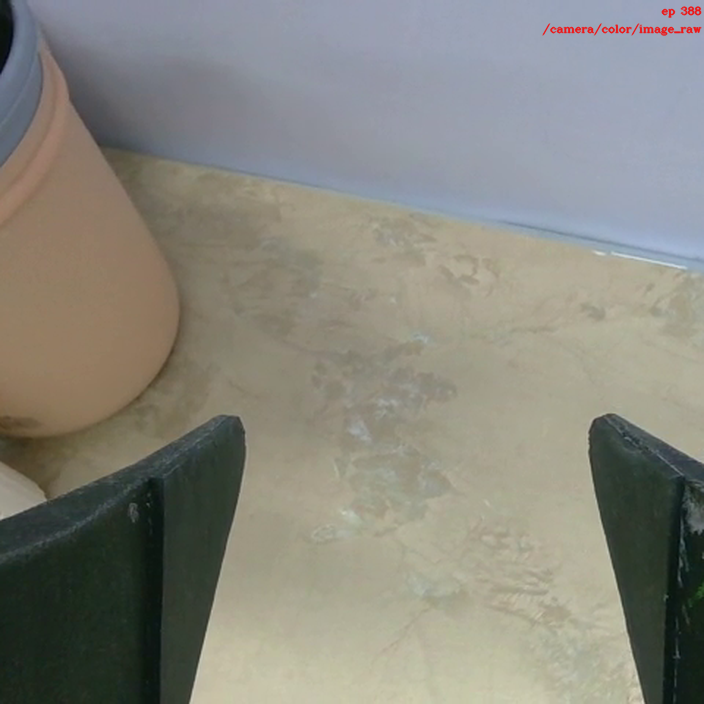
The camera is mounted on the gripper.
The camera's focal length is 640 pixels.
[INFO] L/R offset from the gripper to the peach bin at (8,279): left 234 millimetres
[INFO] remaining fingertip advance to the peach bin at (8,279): 178 millimetres
